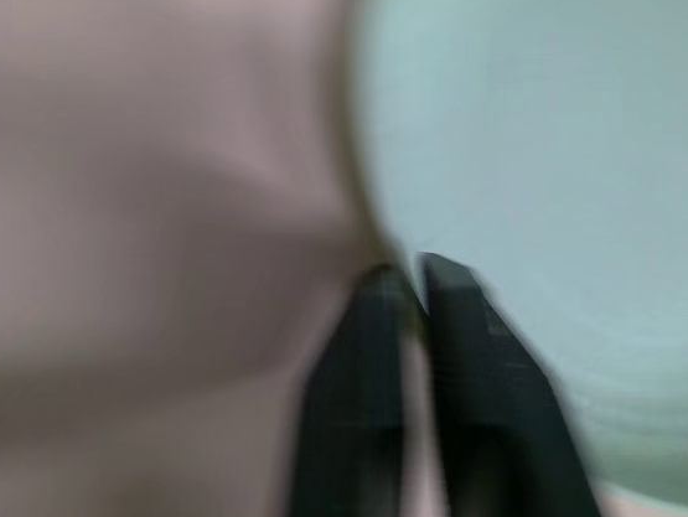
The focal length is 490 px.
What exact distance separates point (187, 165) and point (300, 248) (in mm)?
29

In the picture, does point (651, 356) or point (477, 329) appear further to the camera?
point (651, 356)

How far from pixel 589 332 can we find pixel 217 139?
103 mm

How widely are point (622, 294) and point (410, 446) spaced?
91 mm

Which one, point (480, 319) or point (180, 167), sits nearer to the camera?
point (480, 319)

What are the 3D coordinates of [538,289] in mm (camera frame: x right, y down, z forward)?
(48, 8, 119)

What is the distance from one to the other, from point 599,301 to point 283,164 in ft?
0.288

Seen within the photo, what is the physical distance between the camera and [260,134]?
0.362ft

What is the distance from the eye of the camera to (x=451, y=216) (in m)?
0.112

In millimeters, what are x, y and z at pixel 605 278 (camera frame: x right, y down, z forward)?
(68, 5, 125)

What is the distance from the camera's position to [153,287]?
0.307ft

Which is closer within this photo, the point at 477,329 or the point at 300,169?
the point at 477,329

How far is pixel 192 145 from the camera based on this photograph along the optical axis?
0.341ft

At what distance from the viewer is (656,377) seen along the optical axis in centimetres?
12.9

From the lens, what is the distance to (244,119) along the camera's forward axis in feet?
0.360

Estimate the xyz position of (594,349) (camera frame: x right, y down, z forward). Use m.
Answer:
(0.065, 0.023, 0.124)

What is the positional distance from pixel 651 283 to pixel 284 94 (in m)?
0.109

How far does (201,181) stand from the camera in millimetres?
103

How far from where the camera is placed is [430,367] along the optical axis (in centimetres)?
7.5

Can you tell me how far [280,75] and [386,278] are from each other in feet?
0.198

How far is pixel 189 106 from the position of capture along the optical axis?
106mm
